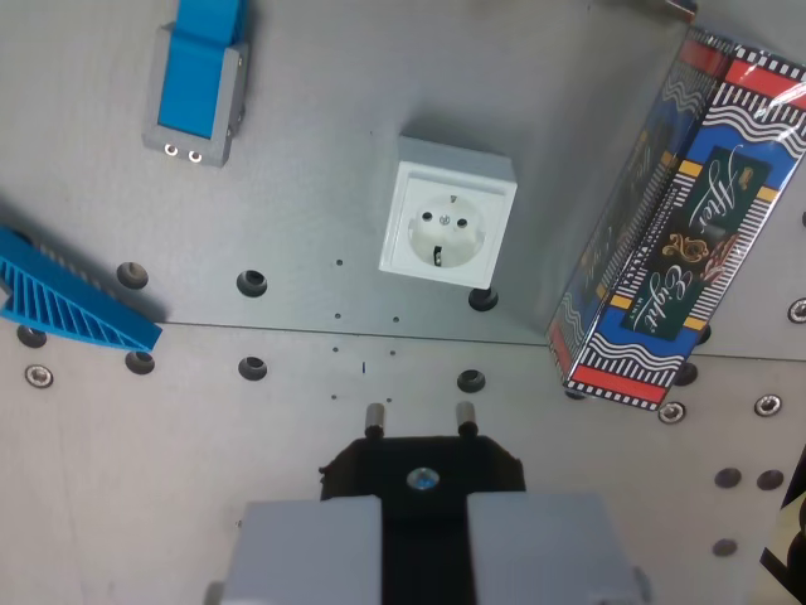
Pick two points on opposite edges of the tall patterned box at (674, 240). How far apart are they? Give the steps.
True size ≈ 18.9 cm
Edges: (599, 396), (766, 51)
Size in pixels = √((766 - 599)² + (396 - 51)²) = 383 px
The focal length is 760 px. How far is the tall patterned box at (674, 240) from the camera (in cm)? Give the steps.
Depth = focal length · true size / size in pixels = 760 · 18.9 / 383 = 37.5 cm
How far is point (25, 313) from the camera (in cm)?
42.5
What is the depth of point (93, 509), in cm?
52.5
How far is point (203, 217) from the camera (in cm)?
43.6
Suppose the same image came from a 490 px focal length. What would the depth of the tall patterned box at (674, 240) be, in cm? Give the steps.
Depth = focal length · true size / size in pixels = 490 · 18.9 / 383 = 24.2 cm
